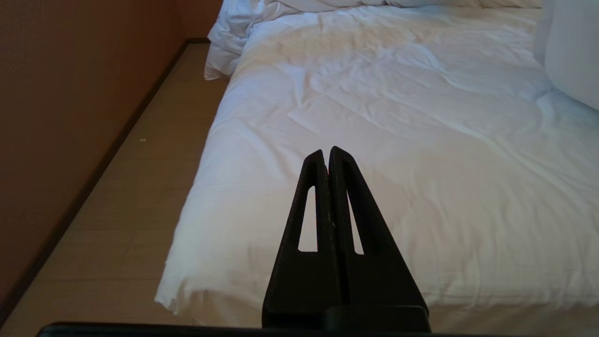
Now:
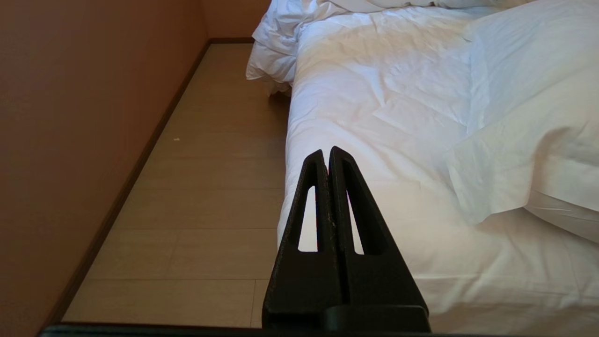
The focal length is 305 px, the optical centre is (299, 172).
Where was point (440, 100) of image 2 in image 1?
[359, 100]
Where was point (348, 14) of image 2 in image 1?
[298, 14]
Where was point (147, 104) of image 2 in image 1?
[111, 105]
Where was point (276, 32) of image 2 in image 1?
[229, 32]
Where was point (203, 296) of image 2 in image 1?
[150, 295]
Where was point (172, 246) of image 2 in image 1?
[126, 246]
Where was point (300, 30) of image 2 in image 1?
[251, 30]
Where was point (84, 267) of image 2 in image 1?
[35, 268]
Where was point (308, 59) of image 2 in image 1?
[245, 59]
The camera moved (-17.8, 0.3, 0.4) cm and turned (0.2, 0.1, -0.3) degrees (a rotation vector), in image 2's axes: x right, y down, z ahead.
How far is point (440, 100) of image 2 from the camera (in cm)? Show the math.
Same point in image 1: (359, 100)
Lens distortion: small
Without the rotation = (359, 100) rotated by (-0.2, -0.1, 0.3) degrees = (359, 101)
Parallax in x = 359 - 440 = -81 px
Pixels from centre = 359 - 299 = 60 px
Depth = (focal length * move right - pixels from centre * move ahead) / parallax = (305 * (-17.8) - 60 * 0.4) / (-81) = (-5429 - 24) / (-81) = -5453 / (-81) = 67.3 cm
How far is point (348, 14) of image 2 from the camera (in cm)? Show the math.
Same point in image 1: (298, 14)
Lens distortion: small
Without the rotation = (298, 14) rotated by (-0.2, -0.1, 0.3) degrees = (298, 15)
Parallax in x = 298 - 348 = -50 px
Pixels from centre = 298 - 299 = -1 px
Depth = (focal length * move right - pixels from centre * move ahead) / parallax = (305 * (-17.8) - (-1) * 0.4) / (-50) = (-5429 - (-0.4)) / (-50) = -5428.6 / (-50) = 108.6 cm
